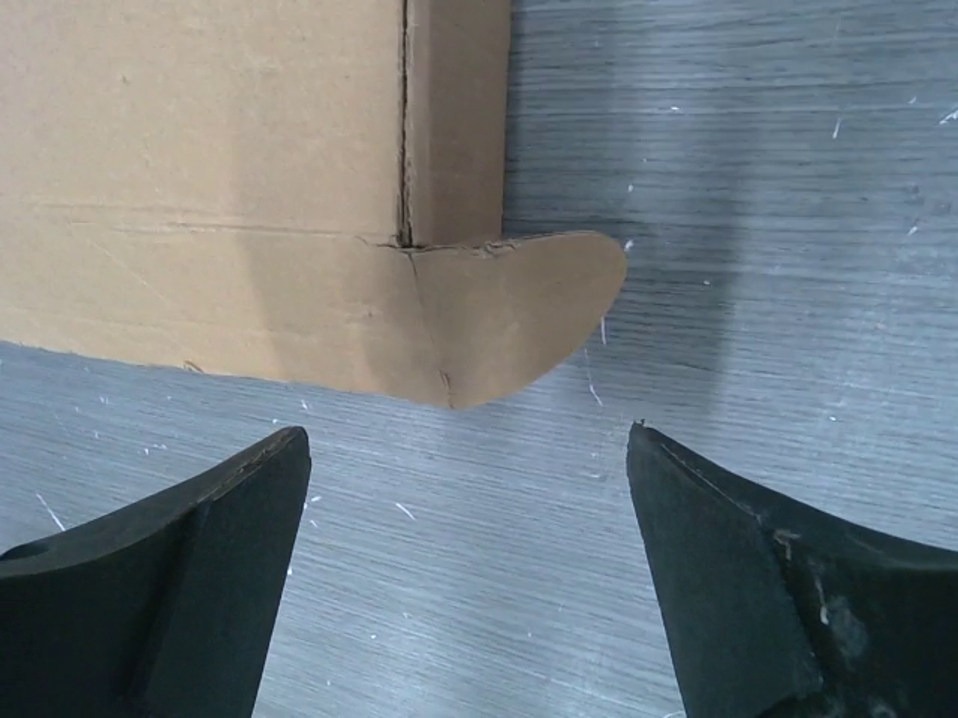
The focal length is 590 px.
How far forward is the box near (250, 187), measured from the fingertips along where the gripper points? Answer in centimetres.
About 4.7 cm
How far laterally do the gripper fingers have to travel to be aligned with the box? Answer in centimetres.
5.3 cm left
